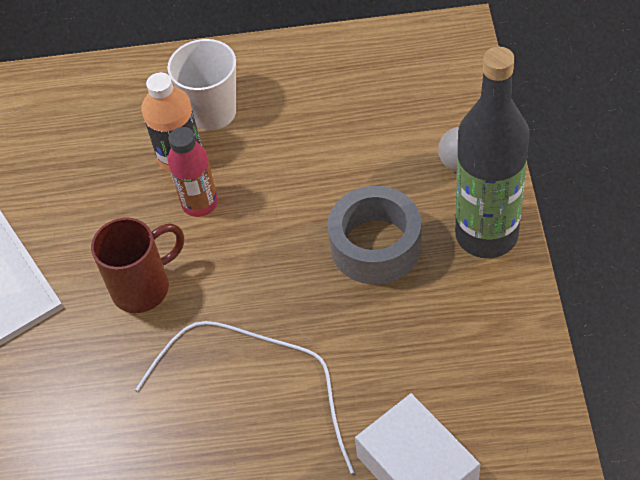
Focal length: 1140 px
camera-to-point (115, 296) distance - 4.4 ft
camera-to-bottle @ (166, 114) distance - 4.5 ft
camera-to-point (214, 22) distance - 8.2 ft
